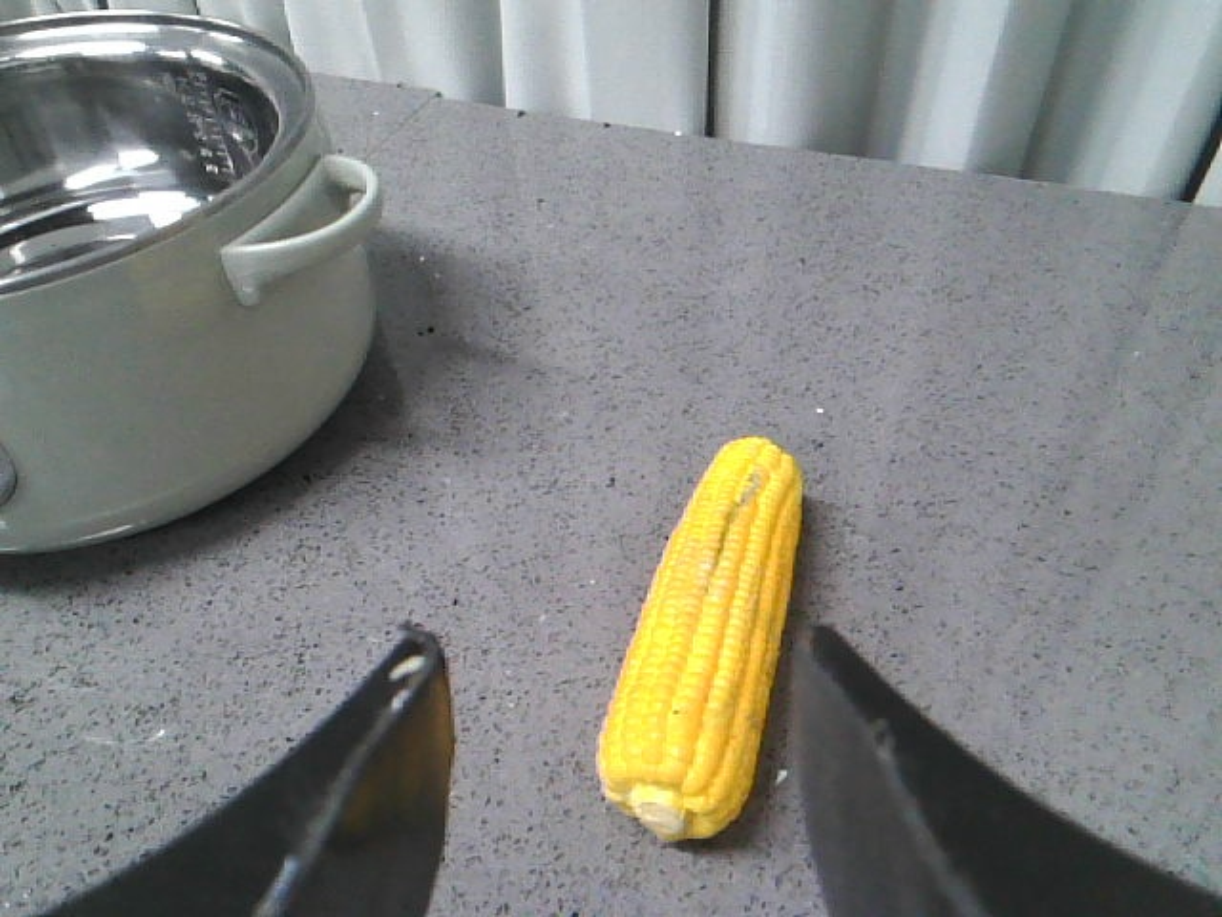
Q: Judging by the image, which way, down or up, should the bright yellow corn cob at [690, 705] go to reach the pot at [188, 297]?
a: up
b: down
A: a: up
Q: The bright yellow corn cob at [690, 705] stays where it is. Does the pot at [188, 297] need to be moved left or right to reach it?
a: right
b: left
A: a: right
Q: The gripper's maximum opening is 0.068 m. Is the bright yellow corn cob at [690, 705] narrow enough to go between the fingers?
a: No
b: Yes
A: b: Yes
